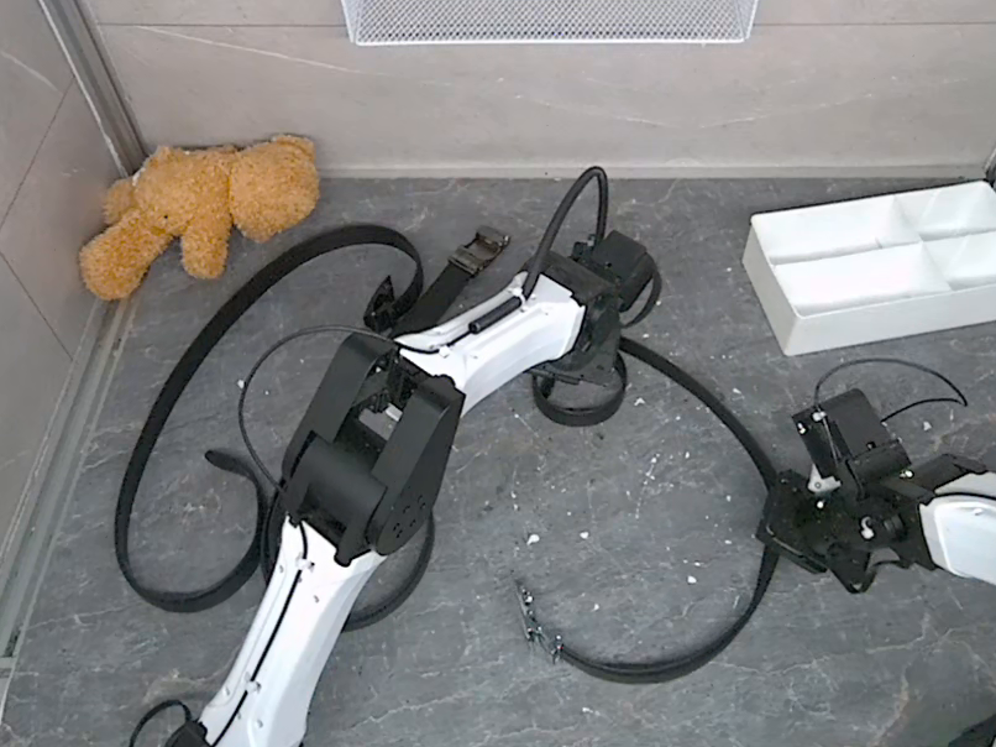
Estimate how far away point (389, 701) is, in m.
0.817
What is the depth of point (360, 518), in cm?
58.6
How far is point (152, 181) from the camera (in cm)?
108.5
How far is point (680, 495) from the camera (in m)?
0.944
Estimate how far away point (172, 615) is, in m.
0.863
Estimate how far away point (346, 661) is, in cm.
83.7
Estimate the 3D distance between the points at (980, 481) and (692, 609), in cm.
33.7
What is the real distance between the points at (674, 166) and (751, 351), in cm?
32.8
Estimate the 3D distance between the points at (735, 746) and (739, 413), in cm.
33.5
